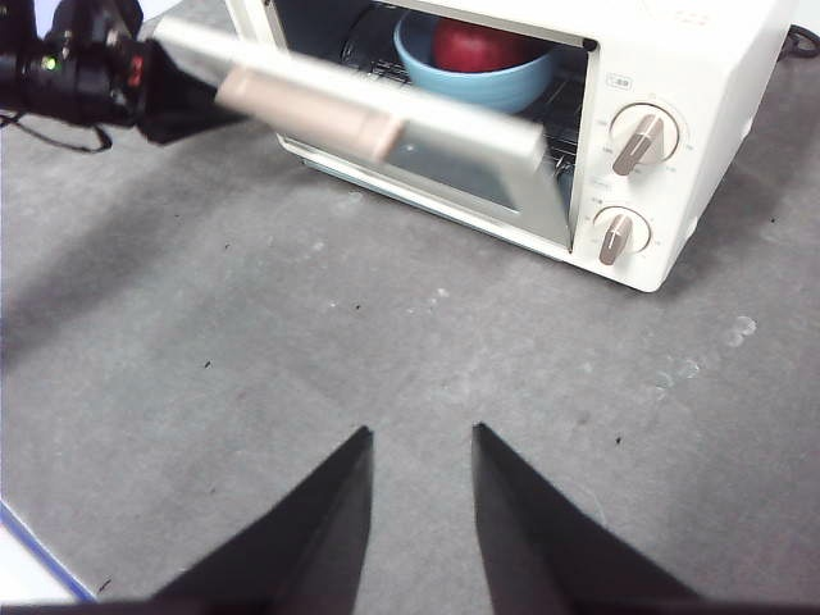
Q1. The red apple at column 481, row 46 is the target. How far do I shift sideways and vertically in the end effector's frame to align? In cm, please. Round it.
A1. right by 4 cm, up by 9 cm

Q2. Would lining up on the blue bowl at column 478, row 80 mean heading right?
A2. yes

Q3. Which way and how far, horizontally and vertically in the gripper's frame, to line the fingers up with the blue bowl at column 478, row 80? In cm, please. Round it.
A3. right by 4 cm, up by 7 cm

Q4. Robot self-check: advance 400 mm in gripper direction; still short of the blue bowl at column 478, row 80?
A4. no

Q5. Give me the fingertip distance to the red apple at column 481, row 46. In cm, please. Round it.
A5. about 32 cm

